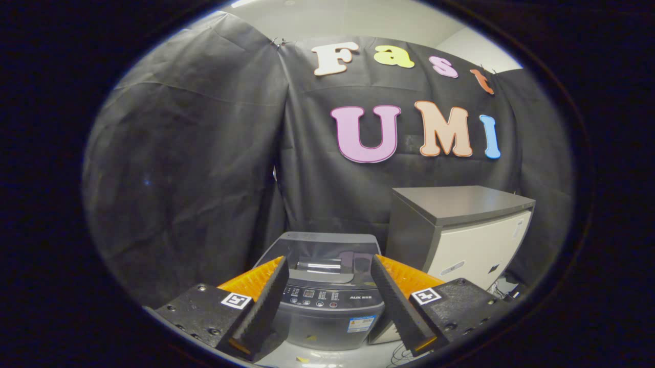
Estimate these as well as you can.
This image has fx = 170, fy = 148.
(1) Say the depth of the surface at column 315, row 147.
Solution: About 0.437 m from the camera.
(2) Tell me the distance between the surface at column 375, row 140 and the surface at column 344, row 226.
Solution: ~0.280 m
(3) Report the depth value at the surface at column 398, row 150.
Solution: It's roughly 0.410 m from the lens.
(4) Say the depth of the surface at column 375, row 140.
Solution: Maybe 0.412 m.
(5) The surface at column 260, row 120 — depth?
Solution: The depth is 0.429 m.
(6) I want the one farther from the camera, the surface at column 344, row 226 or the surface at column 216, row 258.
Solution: I'd go with the surface at column 344, row 226.
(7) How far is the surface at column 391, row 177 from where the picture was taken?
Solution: Looks like 0.423 m.
